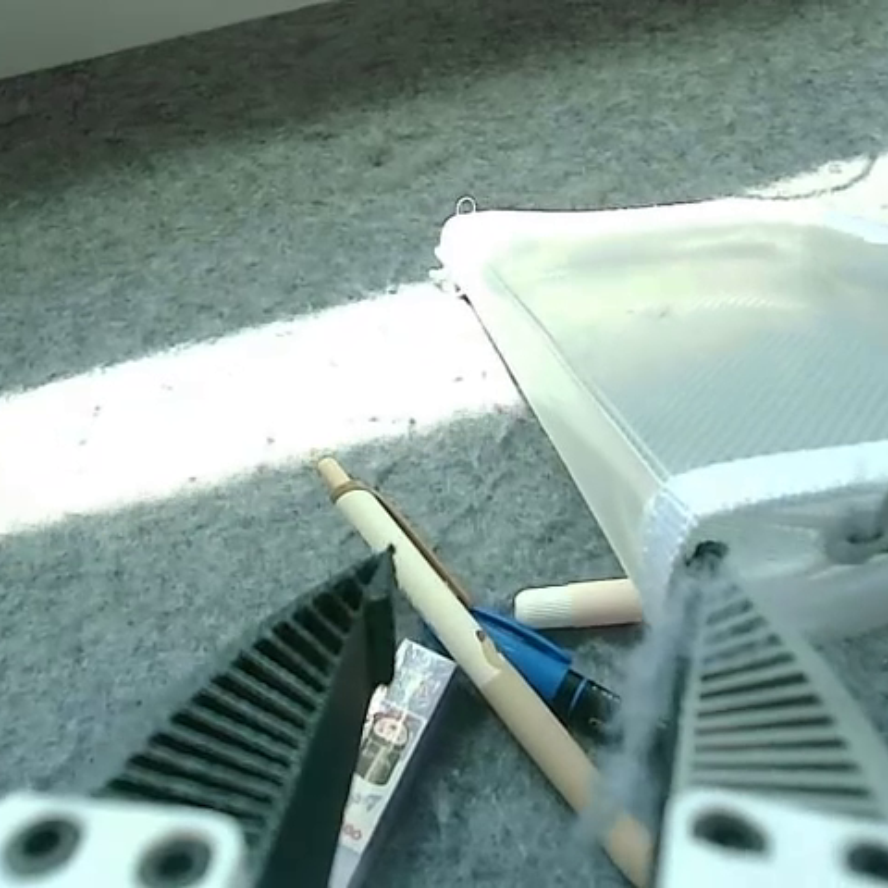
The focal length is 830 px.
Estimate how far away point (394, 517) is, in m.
0.237
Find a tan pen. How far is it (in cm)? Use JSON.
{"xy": [537, 729], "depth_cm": 20.7}
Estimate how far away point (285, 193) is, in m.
0.361
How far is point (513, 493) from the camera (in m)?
0.263
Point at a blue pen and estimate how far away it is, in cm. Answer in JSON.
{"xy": [581, 703], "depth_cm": 21.6}
